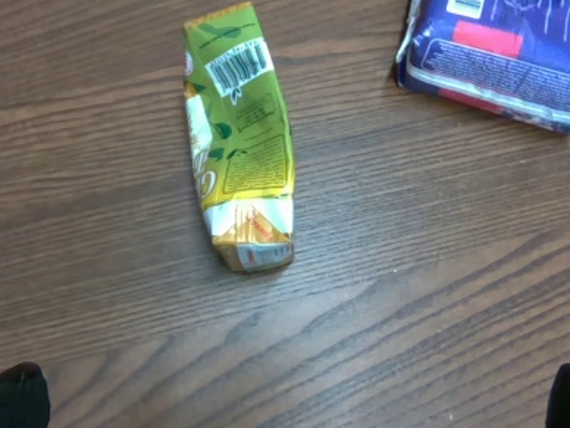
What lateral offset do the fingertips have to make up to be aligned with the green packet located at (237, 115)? Left by 2.6 centimetres.
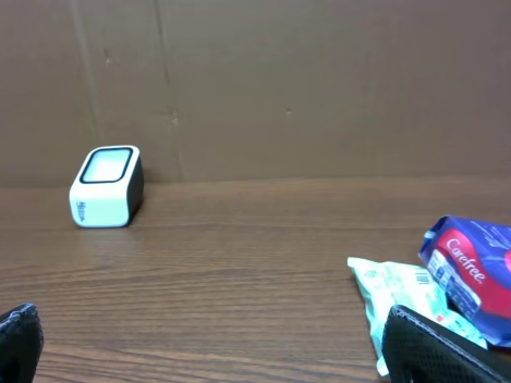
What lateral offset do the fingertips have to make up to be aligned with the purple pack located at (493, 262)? Right by 21.1 centimetres.
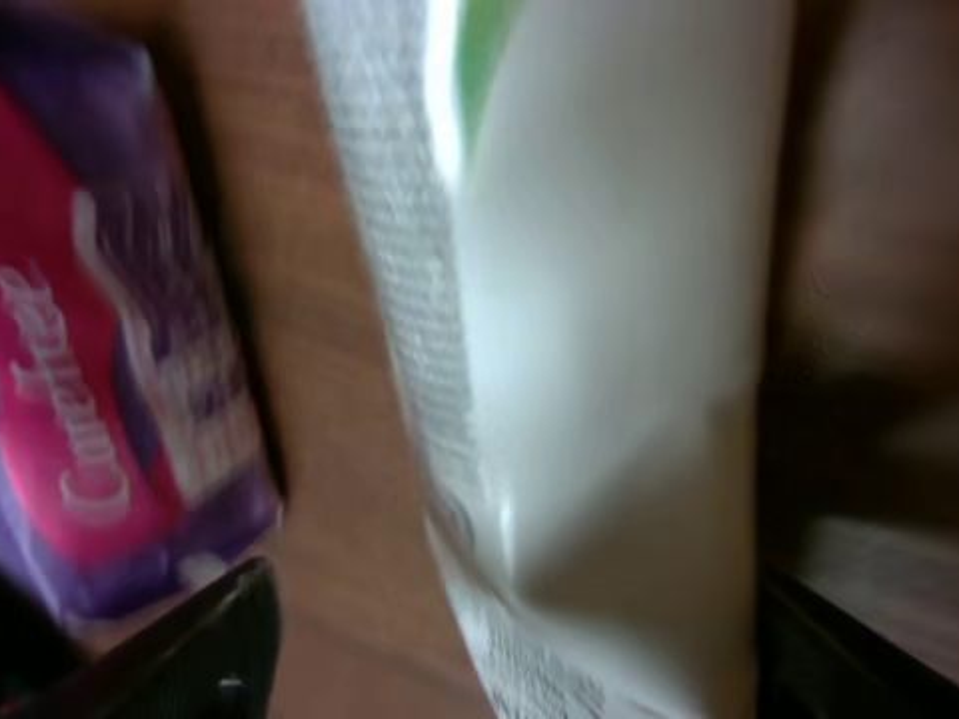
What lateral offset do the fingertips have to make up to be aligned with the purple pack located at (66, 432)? Left by 8.2 centimetres.
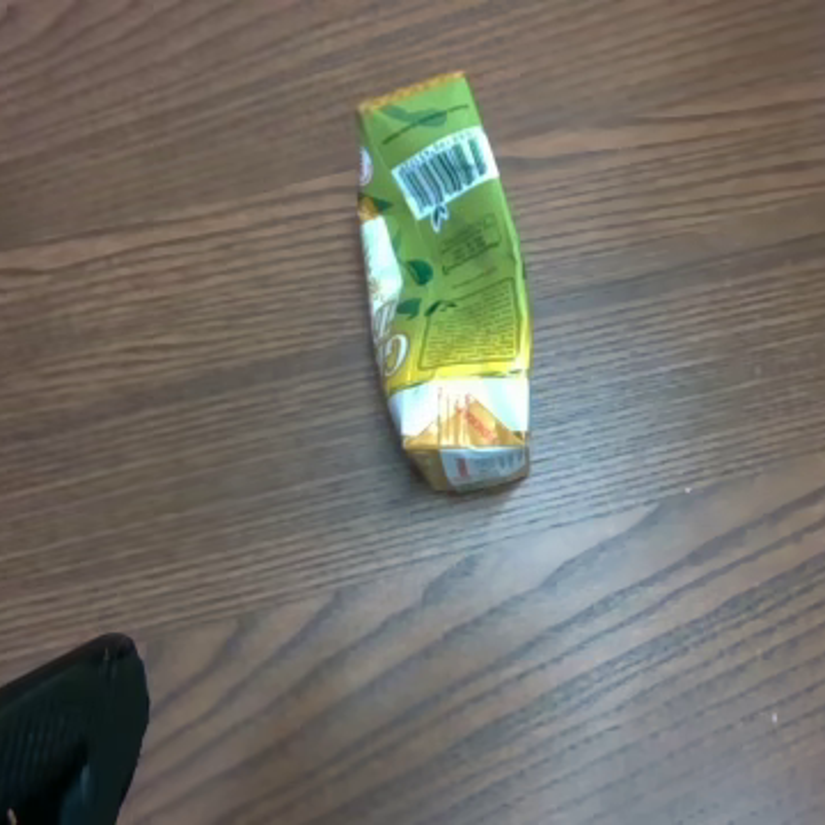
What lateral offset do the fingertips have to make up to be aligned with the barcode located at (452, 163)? Left by 2.2 centimetres.
